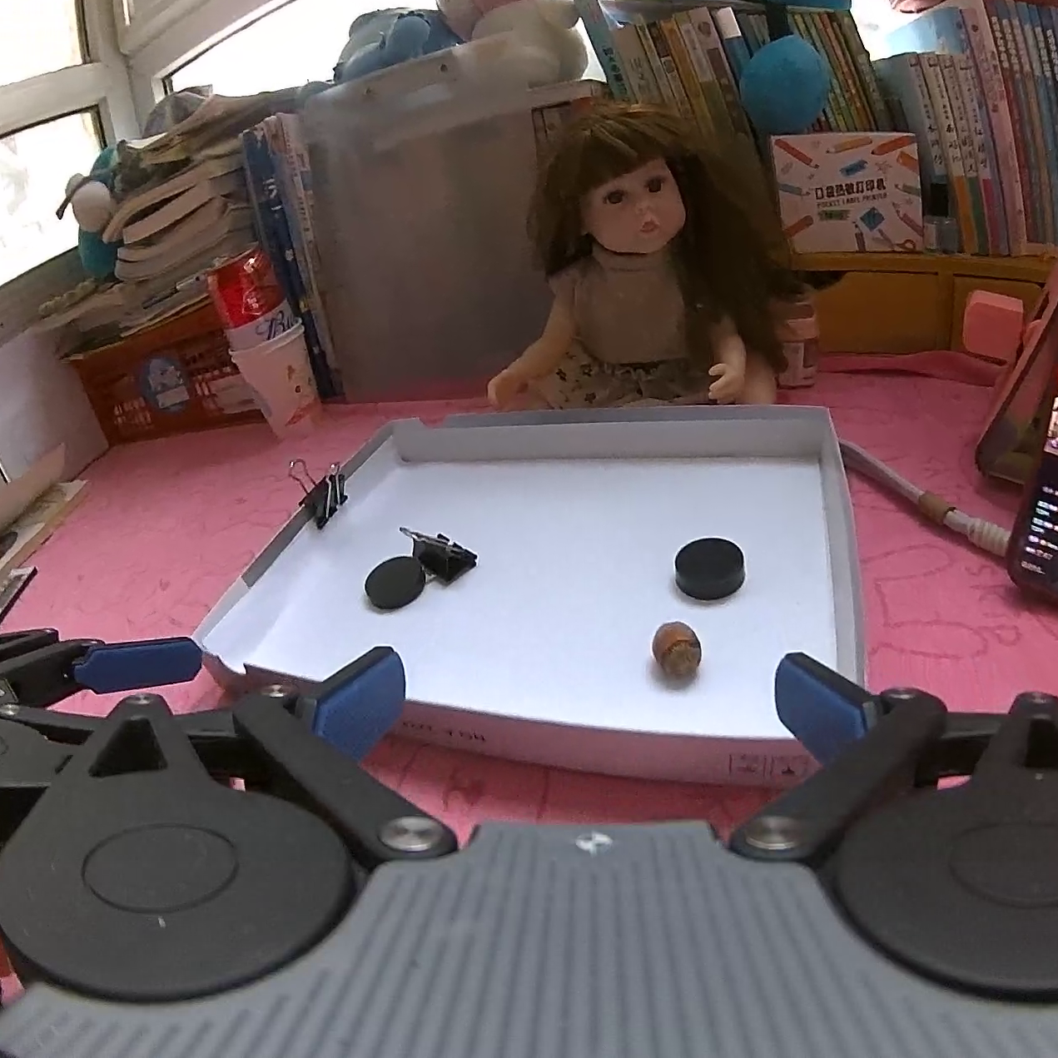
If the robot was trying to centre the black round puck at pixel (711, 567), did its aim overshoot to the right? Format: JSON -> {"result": "no"}
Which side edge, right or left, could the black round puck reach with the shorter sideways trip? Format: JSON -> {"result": "right"}
